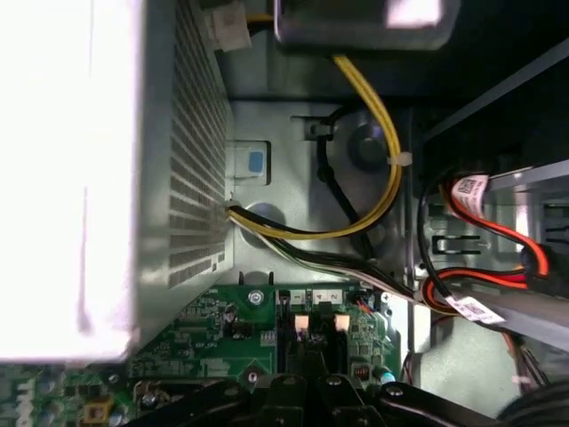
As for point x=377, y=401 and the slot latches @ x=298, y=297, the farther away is the slot latches @ x=298, y=297.
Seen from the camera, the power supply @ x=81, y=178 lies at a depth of 54 millimeters.
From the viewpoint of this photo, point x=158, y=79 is 65 millimeters away.
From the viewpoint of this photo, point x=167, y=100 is 71 millimeters away.
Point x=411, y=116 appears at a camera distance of 209 millimeters.
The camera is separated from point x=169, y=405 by 90 millimeters.
